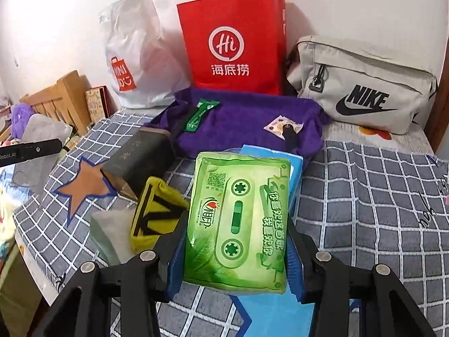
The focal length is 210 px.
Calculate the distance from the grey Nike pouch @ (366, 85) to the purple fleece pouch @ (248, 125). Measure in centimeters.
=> Estimated: 26.9 cm.
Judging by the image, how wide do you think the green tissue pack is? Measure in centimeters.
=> The green tissue pack: about 4.8 cm.
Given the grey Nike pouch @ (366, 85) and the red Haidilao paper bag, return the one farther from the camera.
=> The red Haidilao paper bag, by depth.
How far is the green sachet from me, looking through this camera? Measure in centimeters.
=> The camera is 46.8 cm from the green sachet.
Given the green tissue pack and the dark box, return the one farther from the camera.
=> I think the dark box.
